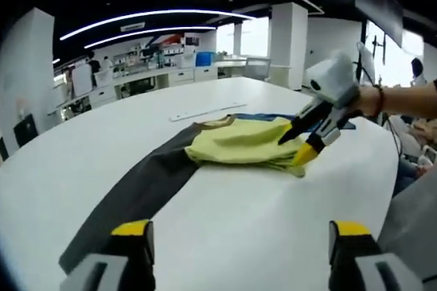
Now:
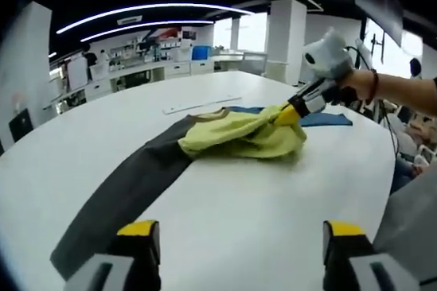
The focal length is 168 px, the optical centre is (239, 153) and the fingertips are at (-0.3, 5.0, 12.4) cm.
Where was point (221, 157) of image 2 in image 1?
[227, 164]
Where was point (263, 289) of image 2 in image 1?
[267, 290]
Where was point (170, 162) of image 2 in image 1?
[177, 168]
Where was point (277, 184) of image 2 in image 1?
[282, 191]
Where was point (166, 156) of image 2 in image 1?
[173, 162]
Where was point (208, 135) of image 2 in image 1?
[214, 143]
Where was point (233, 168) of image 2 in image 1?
[239, 175]
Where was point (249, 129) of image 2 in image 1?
[255, 138]
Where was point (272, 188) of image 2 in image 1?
[278, 195]
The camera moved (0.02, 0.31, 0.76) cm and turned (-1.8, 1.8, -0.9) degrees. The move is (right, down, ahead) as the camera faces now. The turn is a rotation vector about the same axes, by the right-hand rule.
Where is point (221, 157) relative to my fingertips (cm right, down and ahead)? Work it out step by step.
In image 1: (227, 164)
Lens distortion: small
With the camera's turn undone = (227, 164) rotated by (1.8, -1.8, 0.9) degrees = (222, 158)
Disparity in x = 222 - 221 = 1 px, too small to triangulate
Depth by eye: about 31.8 cm
Right of the camera: about -3.2 cm
Down from the camera: about 0.8 cm
From the fingertips = (right, down, depth) - fingertips = (-3.2, 0.8, 31.8) - (-0.3, 5.0, 12.4) = (-2.9, -4.2, 19.4) cm
Between the fingers? no
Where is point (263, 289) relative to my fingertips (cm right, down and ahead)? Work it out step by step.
In image 1: (267, 290)
Lens distortion: too large to triangulate
Depth by eye: about 13.5 cm
Right of the camera: about 2.6 cm
Down from the camera: about 14.5 cm
From the fingertips = (right, down, depth) - fingertips = (2.6, 14.5, 13.5) - (-0.3, 5.0, 12.4) = (2.9, 9.5, 1.1) cm
Between the fingers? no
